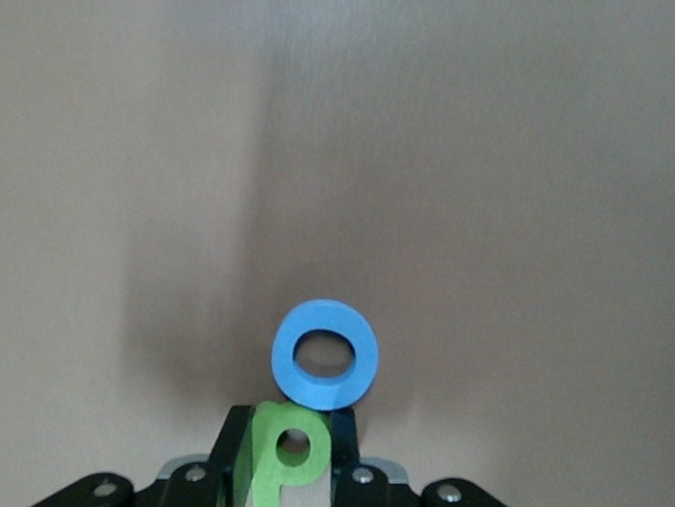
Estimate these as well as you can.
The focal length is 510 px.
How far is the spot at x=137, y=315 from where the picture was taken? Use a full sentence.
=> The spot at x=137, y=315 has a depth from the camera of 15.4 cm.
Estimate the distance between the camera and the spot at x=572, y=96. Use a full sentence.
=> The range from the camera to the spot at x=572, y=96 is 15.3 cm.
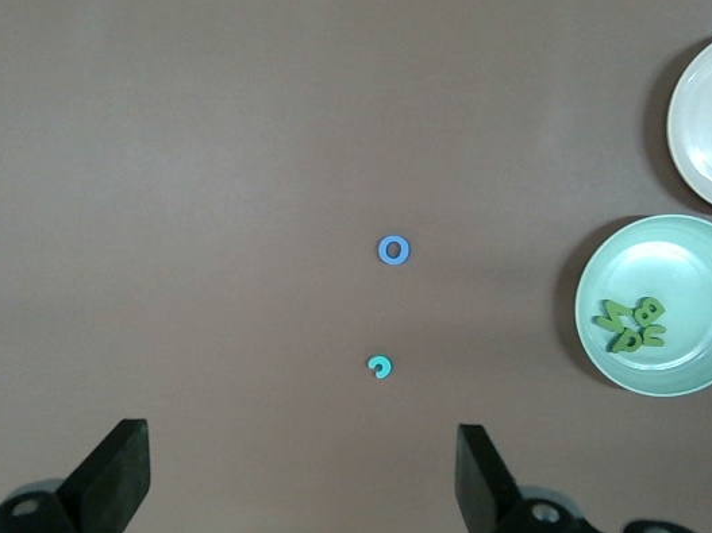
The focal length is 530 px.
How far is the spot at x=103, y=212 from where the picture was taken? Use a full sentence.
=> The spot at x=103, y=212 has a depth from the camera of 56.7 cm.
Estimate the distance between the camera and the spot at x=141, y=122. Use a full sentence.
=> The range from the camera to the spot at x=141, y=122 is 55.8 cm.
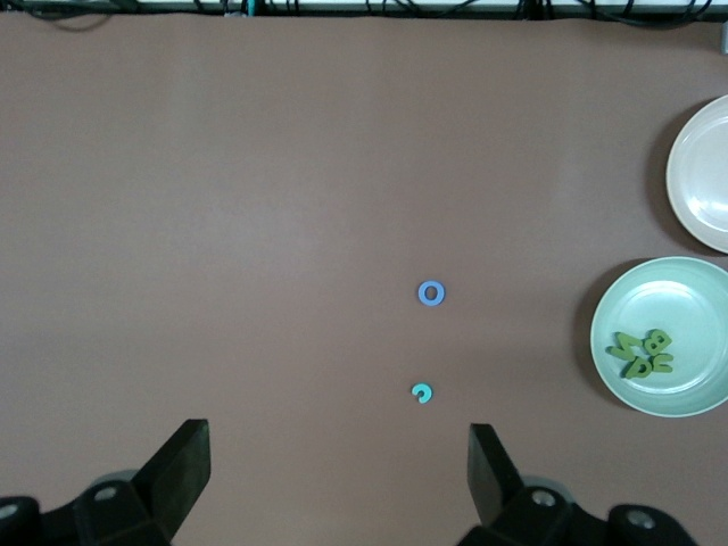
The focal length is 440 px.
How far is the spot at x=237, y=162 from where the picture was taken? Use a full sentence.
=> The spot at x=237, y=162 has a depth from the camera of 58.2 cm.
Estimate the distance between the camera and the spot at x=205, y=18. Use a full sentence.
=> The range from the camera to the spot at x=205, y=18 is 57.7 cm.
